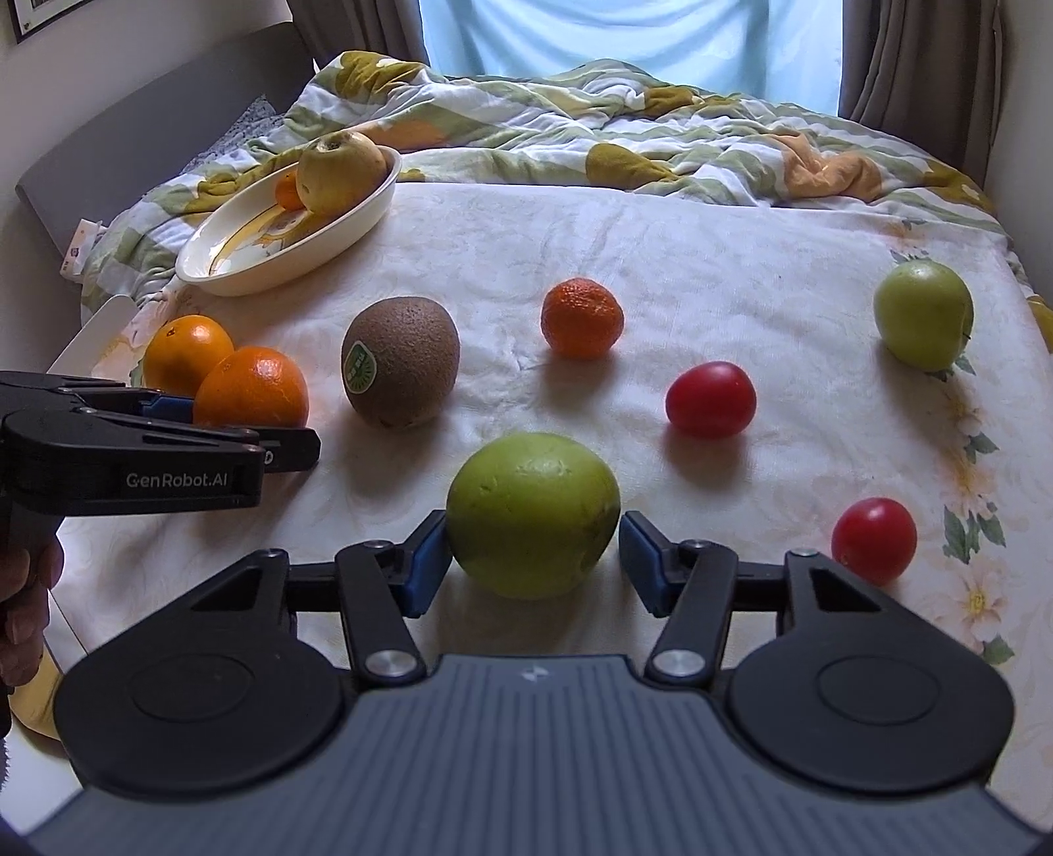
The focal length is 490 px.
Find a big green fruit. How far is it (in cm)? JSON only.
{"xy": [532, 506], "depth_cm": 11.2}
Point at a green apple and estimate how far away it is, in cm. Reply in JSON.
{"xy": [923, 304], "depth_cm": 16.5}
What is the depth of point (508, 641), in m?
0.144
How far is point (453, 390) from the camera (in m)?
0.215
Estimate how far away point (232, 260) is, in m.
0.334
